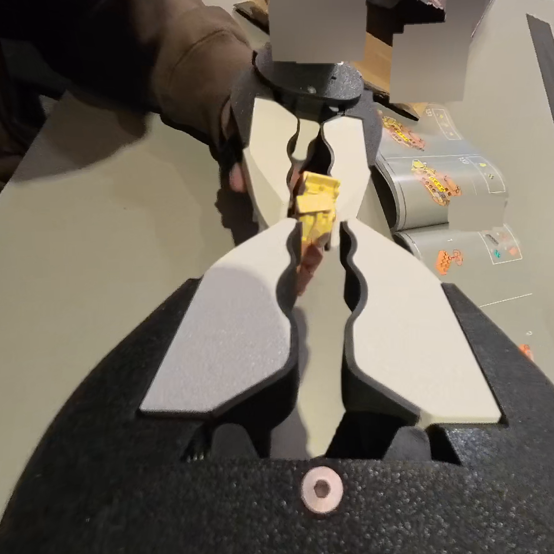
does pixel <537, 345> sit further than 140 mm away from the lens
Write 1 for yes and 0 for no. 1
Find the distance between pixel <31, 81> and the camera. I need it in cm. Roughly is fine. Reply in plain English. The distance between the lens and pixel <31, 81> is 43 cm.
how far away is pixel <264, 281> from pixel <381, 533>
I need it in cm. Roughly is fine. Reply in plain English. Measured point to point, pixel <381, 533> and pixel <264, 281> are 6 cm apart.
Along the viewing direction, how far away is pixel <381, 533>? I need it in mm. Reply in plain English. The z-distance from the camera to pixel <381, 533> is 48 mm.
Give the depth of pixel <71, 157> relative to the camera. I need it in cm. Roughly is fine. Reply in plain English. The estimated depth of pixel <71, 157> from the camera is 31 cm.
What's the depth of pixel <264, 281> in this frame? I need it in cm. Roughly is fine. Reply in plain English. The range from the camera to pixel <264, 281> is 10 cm.
